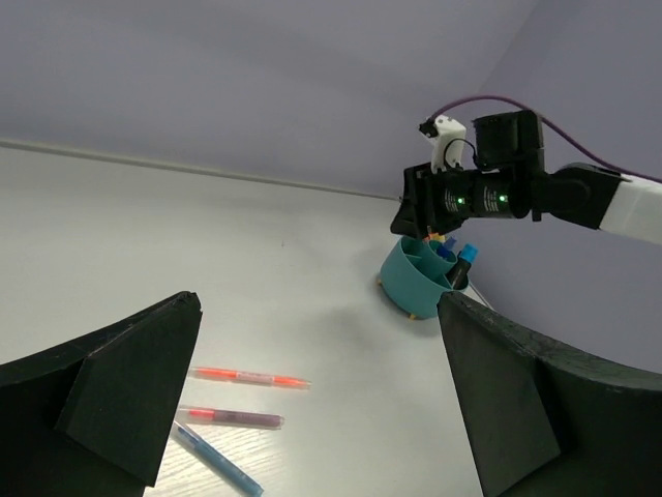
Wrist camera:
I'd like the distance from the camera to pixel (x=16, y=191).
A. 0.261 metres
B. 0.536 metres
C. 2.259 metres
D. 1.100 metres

B

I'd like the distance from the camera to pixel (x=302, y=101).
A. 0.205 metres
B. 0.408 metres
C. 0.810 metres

C

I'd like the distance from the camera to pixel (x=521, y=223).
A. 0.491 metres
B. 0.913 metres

B

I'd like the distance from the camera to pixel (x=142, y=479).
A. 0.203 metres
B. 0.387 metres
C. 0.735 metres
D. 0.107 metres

D

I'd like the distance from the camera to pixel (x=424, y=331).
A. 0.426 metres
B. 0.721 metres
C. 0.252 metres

B

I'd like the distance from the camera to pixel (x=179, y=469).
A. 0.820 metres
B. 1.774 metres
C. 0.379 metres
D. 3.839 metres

C

